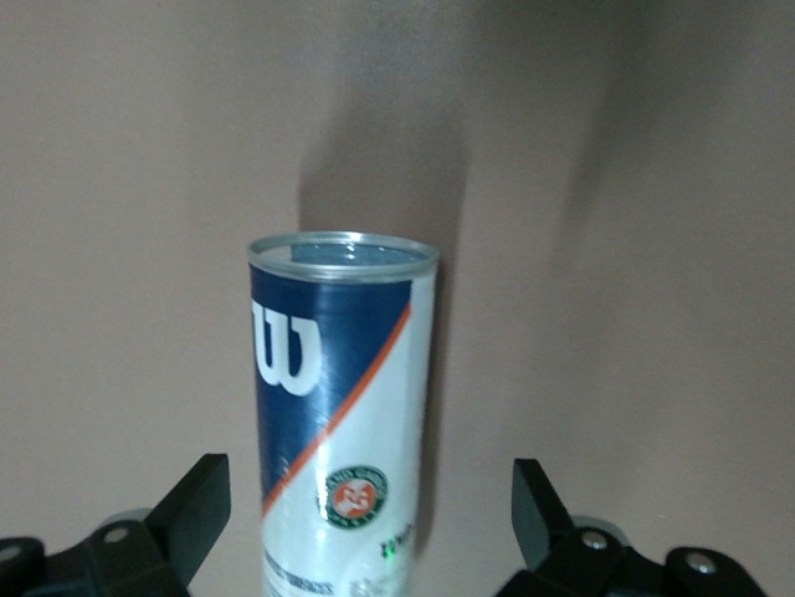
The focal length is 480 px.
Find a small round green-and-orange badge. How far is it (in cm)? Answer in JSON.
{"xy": [355, 498], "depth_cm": 18.7}
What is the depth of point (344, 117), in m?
0.214
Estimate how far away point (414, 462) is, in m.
0.202
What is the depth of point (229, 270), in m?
0.240
